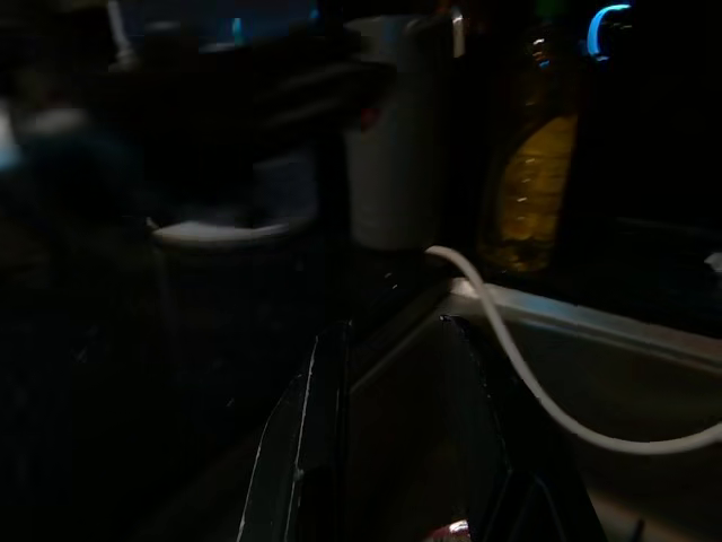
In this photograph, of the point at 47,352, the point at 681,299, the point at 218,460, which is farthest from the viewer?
the point at 681,299

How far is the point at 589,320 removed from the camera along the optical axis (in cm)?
40.2

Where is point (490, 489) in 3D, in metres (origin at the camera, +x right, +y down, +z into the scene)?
(0.020, 0.034, 0.068)

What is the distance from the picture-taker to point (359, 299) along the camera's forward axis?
15.75 inches

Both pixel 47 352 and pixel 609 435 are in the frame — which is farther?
pixel 609 435

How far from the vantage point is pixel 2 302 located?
0.378 metres

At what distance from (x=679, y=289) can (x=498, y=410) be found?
1.406ft

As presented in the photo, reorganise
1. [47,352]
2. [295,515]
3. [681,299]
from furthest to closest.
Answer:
[681,299]
[47,352]
[295,515]

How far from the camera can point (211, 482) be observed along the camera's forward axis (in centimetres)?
23.0

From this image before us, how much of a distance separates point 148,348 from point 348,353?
0.892 feet

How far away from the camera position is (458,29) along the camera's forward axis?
0.322 m

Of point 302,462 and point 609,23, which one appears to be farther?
point 609,23

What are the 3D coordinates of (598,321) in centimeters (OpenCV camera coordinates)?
(21.2, 5.4, 40.0)

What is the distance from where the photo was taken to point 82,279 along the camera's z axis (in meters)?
0.423

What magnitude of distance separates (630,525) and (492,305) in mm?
226

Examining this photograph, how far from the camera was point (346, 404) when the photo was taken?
0.253 ft

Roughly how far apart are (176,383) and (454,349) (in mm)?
231

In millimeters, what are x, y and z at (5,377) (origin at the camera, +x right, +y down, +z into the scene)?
(-223, 74, 285)

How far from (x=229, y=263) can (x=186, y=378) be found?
0.196m

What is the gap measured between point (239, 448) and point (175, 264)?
26.9 cm

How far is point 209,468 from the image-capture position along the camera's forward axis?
0.757ft

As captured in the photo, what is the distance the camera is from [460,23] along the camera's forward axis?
1.053ft

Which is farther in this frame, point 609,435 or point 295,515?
point 609,435
